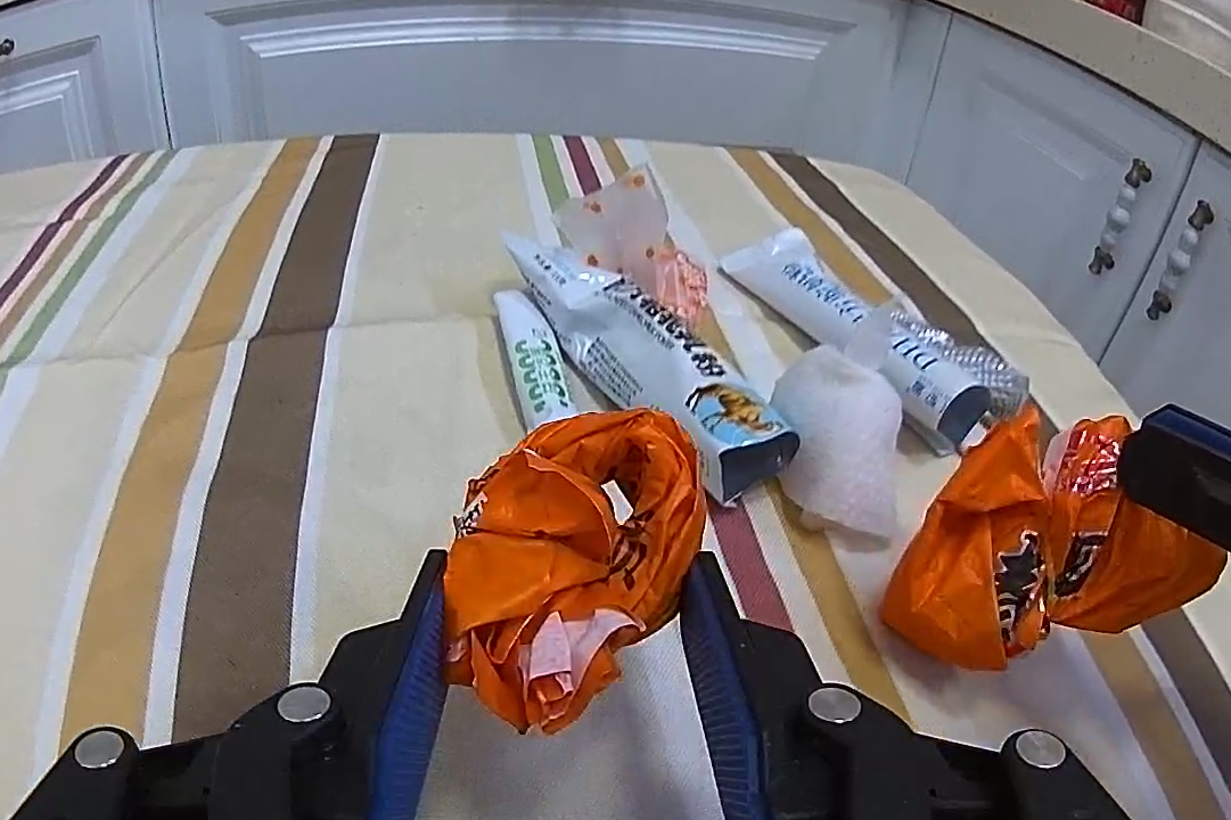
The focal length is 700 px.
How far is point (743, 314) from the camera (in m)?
0.284
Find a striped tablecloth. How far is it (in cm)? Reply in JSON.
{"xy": [59, 406], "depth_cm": 20.7}
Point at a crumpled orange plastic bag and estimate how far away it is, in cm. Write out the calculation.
Pixel: (572, 536)
Opposite edges: (449, 685), (683, 427)
Size in the image = √((683 - 449)² + (685 - 427)²) = 348 px
Real size ≈ 5.7 cm
Distance from the camera = focal length · real size / size in the image = 700 · 5.7 / 348 = 11.5 cm
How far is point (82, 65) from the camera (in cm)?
46.3
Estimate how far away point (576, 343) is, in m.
0.240
